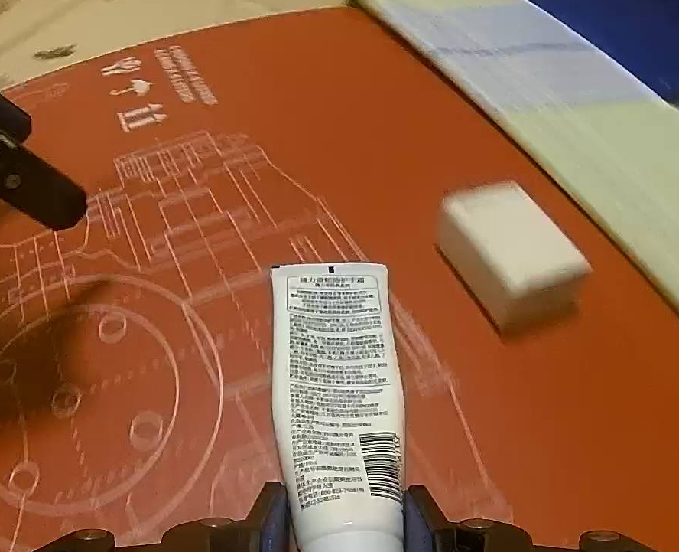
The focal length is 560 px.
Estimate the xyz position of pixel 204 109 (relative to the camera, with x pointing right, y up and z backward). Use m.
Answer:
(-0.070, 0.090, -0.290)

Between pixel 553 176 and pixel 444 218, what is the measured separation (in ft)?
0.285

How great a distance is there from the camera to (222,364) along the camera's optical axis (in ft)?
0.600

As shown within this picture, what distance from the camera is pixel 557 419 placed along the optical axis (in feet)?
0.573

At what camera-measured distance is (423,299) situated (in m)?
0.206

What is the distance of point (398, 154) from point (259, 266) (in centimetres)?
9.5

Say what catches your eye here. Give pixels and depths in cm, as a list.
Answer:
- red board [270,101]: 29.6 cm
- white tube [338,390]: 15.5 cm

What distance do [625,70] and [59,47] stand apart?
1.023m

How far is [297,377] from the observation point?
0.161m

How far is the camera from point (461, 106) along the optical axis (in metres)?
0.303

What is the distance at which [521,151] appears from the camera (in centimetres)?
27.7

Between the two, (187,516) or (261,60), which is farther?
(261,60)

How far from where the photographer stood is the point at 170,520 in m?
0.146

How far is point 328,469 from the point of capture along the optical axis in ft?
0.437

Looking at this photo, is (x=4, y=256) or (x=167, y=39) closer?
(x=4, y=256)

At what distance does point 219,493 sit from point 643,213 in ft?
0.733

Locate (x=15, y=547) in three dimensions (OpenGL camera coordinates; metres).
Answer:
(-0.096, -0.076, -0.135)

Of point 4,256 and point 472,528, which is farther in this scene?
point 4,256
